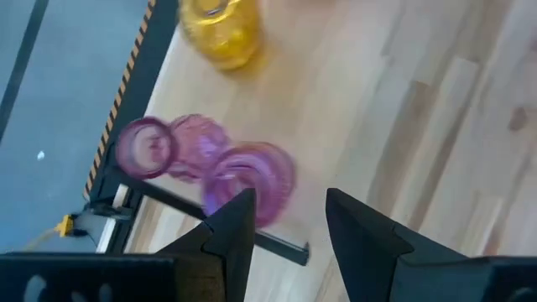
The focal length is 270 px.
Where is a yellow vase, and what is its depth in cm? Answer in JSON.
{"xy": [219, 21], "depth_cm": 18.2}
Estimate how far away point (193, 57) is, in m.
0.275
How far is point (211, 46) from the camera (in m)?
0.198
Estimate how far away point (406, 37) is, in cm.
39.2
